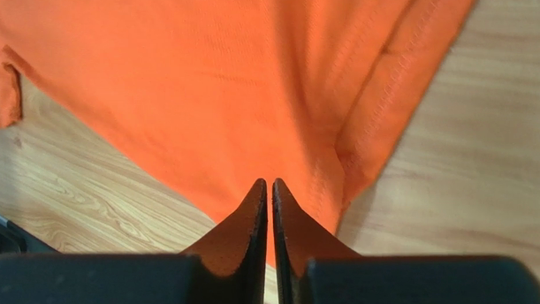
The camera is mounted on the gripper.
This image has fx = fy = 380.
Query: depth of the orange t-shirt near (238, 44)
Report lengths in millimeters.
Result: 241 millimeters
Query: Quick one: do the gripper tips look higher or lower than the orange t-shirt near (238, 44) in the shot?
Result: lower
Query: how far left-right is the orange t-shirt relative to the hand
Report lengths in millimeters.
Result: 22 millimeters to the left
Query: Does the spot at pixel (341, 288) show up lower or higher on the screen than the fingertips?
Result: lower
